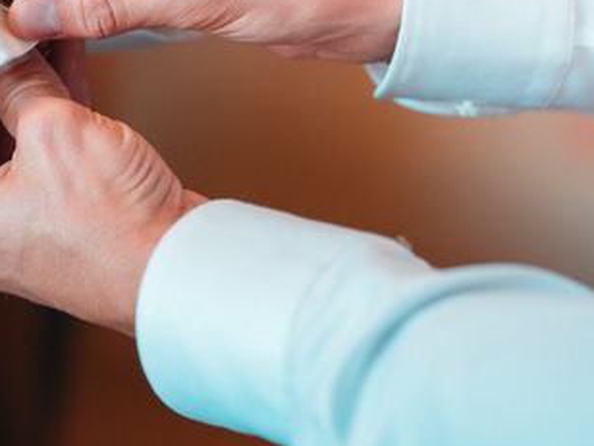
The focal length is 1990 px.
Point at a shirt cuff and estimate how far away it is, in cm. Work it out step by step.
Pixel: (230, 311)
Endpoints: (195, 418), (265, 209)
Apparent size = sqrt((265 - 195)**2 + (418 - 209)**2) = 220 px
True size ~ 8.0 cm
Distance = focal length * true size / apparent size = 1990 * 8.0 / 220 = 72.4 cm
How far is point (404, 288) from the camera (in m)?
0.68
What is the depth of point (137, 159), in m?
0.76
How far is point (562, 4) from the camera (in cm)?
83.9
